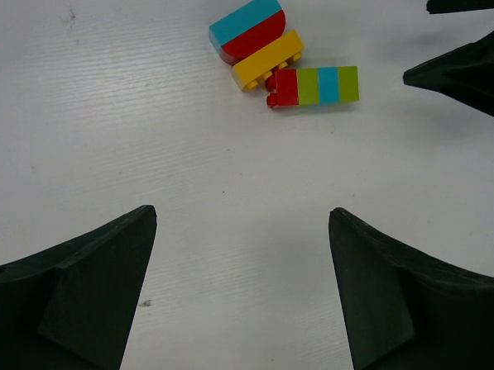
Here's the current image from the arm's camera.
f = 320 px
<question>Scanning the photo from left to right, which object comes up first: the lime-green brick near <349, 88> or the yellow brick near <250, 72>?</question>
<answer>The yellow brick.</answer>
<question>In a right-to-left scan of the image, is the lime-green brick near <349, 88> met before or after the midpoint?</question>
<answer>Before.</answer>
